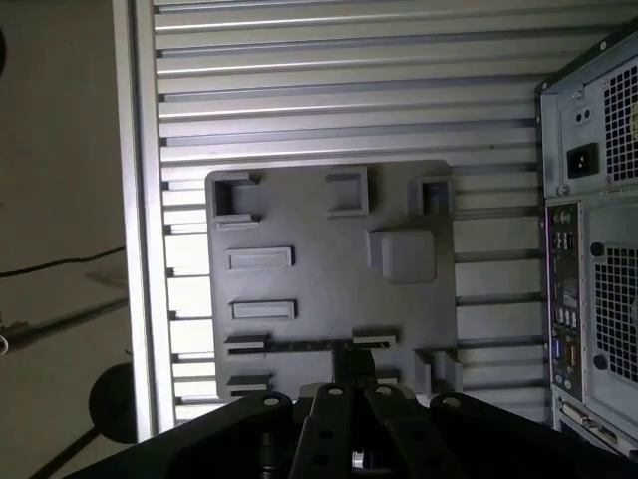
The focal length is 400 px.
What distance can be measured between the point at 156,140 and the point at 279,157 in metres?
0.114

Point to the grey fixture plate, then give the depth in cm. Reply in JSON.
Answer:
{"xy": [319, 221], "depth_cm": 34.8}

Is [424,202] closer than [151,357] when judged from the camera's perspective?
Yes

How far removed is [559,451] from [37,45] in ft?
5.017

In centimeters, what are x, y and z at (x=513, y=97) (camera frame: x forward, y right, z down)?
(34.9, 17.4, -13.1)

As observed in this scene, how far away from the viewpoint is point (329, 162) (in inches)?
13.91

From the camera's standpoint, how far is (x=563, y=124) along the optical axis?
33.2 cm

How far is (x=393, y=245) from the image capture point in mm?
211

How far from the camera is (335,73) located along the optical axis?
352mm

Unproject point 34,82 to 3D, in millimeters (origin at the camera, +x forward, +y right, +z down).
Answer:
(1157, -847, -479)

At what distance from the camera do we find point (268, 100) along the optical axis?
354 millimetres

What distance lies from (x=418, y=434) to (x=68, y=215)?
133.3 cm

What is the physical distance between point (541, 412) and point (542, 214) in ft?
0.593

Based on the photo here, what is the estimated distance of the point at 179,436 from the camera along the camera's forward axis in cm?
8.9

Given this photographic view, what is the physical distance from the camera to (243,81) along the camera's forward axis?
35.4 cm

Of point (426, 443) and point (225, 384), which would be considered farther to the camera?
point (225, 384)

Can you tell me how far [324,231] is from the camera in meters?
0.348

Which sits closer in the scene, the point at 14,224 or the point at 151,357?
the point at 151,357
